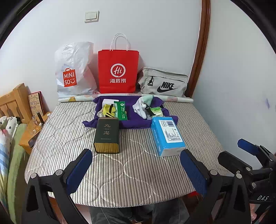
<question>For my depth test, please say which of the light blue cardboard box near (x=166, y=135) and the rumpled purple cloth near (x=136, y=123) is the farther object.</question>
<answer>The rumpled purple cloth lies farther out.</answer>
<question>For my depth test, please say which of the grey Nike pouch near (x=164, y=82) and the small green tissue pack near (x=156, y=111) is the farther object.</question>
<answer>The grey Nike pouch lies farther out.</answer>
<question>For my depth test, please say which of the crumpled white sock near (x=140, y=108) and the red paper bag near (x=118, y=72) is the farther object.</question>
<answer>The red paper bag lies farther out.</answer>
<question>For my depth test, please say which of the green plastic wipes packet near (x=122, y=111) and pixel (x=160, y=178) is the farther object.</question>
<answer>The green plastic wipes packet near (x=122, y=111) lies farther out.</answer>
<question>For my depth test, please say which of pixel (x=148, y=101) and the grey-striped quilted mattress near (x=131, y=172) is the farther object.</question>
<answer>Pixel (x=148, y=101) lies farther out.</answer>
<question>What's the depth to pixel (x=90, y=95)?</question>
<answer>Roughly 55.2 centimeters from the viewpoint.</answer>
